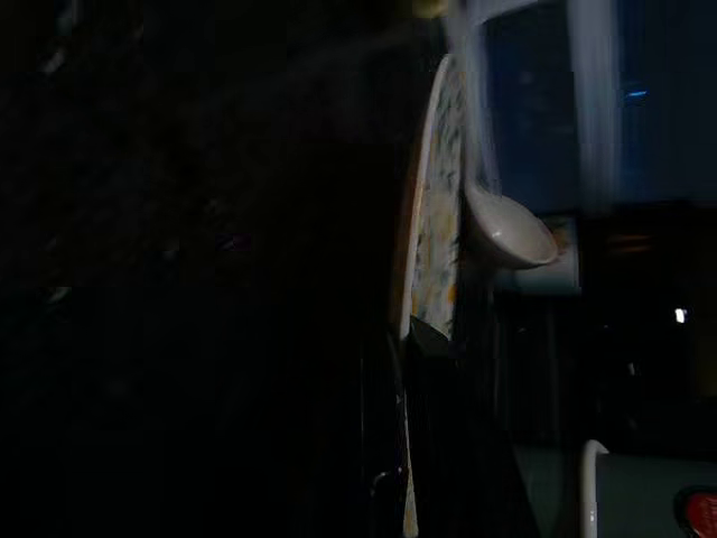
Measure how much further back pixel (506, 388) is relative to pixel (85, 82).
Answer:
roughly 42.4 cm
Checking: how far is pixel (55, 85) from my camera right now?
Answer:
roughly 7.8 cm
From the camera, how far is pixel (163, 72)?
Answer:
roughly 9.7 cm
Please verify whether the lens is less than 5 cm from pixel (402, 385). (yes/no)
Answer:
no
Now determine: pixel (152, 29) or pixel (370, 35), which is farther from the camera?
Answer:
pixel (370, 35)
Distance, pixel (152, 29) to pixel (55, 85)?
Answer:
roughly 2.7 cm
